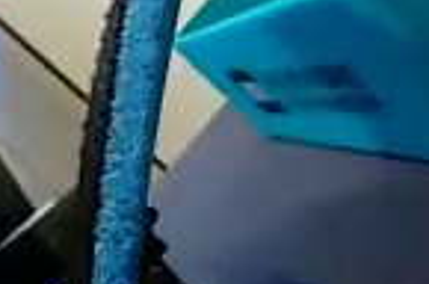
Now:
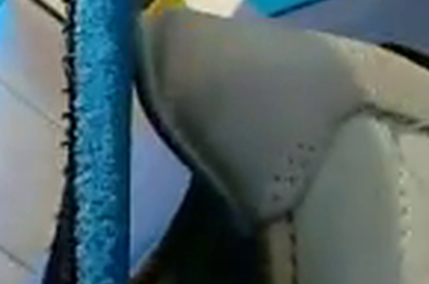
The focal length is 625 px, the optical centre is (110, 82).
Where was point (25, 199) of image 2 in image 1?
out of view
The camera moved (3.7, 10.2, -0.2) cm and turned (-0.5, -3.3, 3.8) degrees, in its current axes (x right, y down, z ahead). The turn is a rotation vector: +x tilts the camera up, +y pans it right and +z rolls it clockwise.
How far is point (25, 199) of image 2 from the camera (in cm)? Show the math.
Same point in image 1: out of view, so can't triangulate
Depth ≈ 204.3 cm
